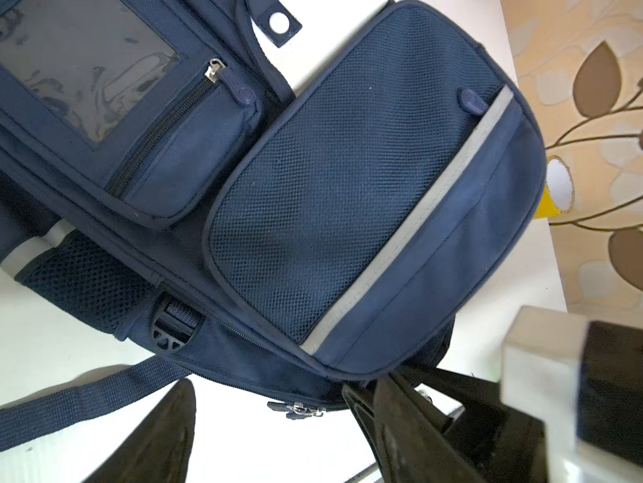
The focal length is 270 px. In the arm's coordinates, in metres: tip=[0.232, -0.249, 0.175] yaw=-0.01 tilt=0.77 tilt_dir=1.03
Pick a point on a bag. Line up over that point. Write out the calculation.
Bag: pixel (285, 240)
Where the gripper would land: (222, 344)
Offset right in the image ≈ 0.023 m
Offset up in the image ≈ 0.060 m
Image right, in the arm's axes = (cos(yaw), sin(yaw)) = (cos(-0.01), sin(-0.01)) = (1.000, -0.010)
Image up, in the arm's axes = (-sin(yaw), cos(yaw)) = (0.010, 1.000)
Move = offset right × image right + offset up × image up = 0.023 × (1.000, -0.010) + 0.060 × (0.010, 1.000) = (0.024, 0.060) m
Target = tip + move = (0.232, -0.249) + (0.024, 0.060) = (0.256, -0.189) m
Distance to move = √(0.024² + 0.060²) = 0.065 m
Lined up before the move (within 0.02 m)? 0.065 ≥ 0.02, so no
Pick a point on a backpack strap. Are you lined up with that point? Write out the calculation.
Backpack strap: pixel (4, 428)
Where the gripper would land: (222, 344)
Offset right in the image ≈ -0.127 m
Offset up in the image ≈ -0.048 m
Image right, in the arm's axes = (cos(yaw), sin(yaw)) = (cos(-0.01), sin(-0.01)) = (1.000, -0.010)
Image up, in the arm's axes = (-sin(yaw), cos(yaw)) = (0.010, 1.000)
Move = offset right × image right + offset up × image up = -0.127 × (1.000, -0.010) + (-0.048) × (0.010, 1.000) = (-0.127, -0.047) m
Target = tip + move = (0.232, -0.249) + (-0.127, -0.047) = (0.105, -0.296) m
Distance to move = √((-0.127)² + (-0.047)²) = 0.135 m
Lined up (within 0.02 m)? 0.135 ≥ 0.02, so no
